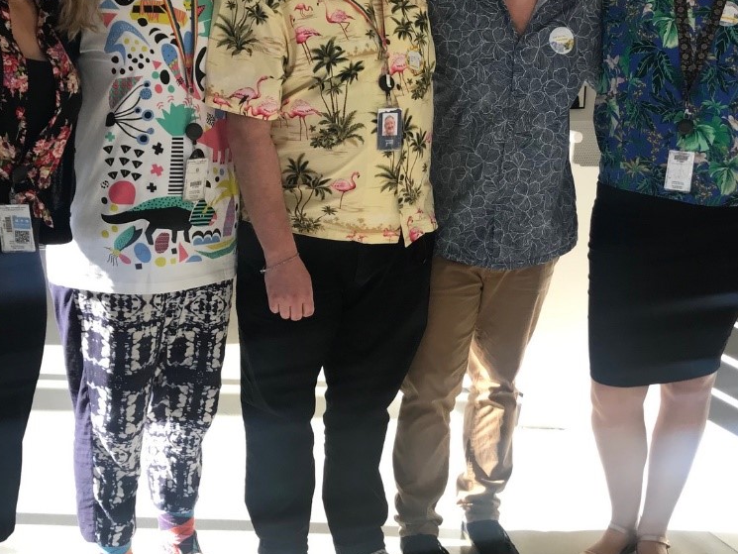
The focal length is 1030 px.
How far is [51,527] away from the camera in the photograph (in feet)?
9.53

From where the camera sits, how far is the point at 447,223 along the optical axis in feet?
7.91

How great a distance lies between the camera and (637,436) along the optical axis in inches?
103

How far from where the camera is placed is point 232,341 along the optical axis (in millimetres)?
4646

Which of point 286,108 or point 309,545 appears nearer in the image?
point 286,108

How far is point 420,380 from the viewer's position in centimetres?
254

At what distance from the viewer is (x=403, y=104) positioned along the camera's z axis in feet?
7.21

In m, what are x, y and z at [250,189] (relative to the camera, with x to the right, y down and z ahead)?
(-0.24, -0.18, 2.12)

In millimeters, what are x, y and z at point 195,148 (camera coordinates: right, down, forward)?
(-356, -265, 2129)

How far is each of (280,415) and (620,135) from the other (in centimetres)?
103

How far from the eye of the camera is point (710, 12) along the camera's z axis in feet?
7.50

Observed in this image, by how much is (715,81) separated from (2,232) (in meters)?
1.54

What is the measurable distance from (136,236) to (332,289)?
1.45 feet

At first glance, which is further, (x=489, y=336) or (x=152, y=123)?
(x=489, y=336)

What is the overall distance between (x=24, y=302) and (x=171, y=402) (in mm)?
479

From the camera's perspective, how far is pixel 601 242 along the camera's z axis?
98.4 inches

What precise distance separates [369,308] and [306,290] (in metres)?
0.20

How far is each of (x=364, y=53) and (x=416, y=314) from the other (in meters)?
0.62

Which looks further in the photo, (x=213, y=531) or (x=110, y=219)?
(x=213, y=531)

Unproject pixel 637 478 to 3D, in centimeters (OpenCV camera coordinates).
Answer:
(70, 52, 266)

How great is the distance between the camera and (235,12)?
6.83ft
